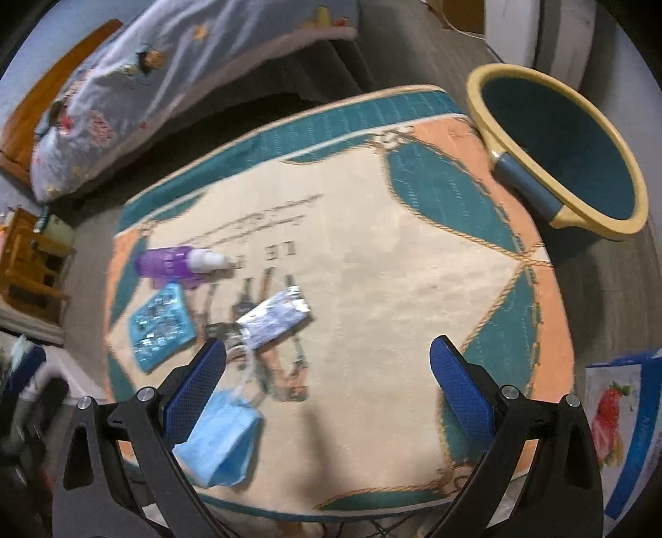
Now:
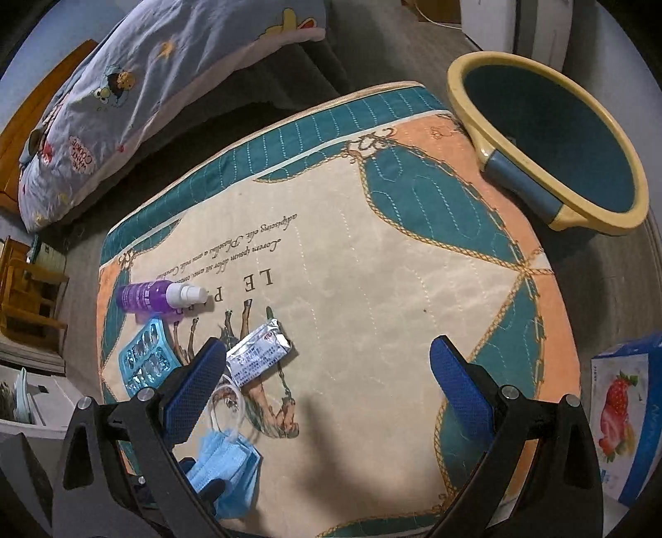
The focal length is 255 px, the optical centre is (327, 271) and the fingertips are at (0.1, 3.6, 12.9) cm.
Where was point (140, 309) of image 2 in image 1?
[158, 273]
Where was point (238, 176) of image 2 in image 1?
[266, 157]
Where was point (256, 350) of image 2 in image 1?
[274, 313]
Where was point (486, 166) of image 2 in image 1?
[496, 166]
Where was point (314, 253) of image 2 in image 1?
[336, 230]
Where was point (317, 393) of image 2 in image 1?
[331, 358]
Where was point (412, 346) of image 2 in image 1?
[422, 319]
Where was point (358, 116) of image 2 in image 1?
[382, 113]
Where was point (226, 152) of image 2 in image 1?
[255, 134]
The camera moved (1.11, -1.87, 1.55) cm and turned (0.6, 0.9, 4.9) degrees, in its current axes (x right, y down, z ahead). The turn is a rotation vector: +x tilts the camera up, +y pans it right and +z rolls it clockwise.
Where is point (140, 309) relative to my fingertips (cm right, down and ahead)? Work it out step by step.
Match in image 1: (158, 273)
Lens distortion: too large to triangulate
Depth by eye ≈ 19.8 cm
Right of the camera ≈ -18.2 cm
Down from the camera ≈ 3.7 cm
Offset = (right, down, depth) − fingertips = (-18.2, 3.7, 19.8) − (0.1, 3.6, 12.9) = (-18.3, 0.1, 6.9) cm
Would closing now pinch that exact spot? no
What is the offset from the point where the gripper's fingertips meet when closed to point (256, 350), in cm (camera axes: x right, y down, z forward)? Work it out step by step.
Match in image 1: (274, 313)
Lens distortion: too large to triangulate
Depth by eye ≈ 16.9 cm
Right of the camera ≈ -5.0 cm
Down from the camera ≈ 5.6 cm
Offset = (right, down, depth) − fingertips = (-5.0, 5.6, 16.9) − (0.1, 3.6, 12.9) = (-5.1, 2.0, 4.0) cm
Would closing now pinch that exact spot? no
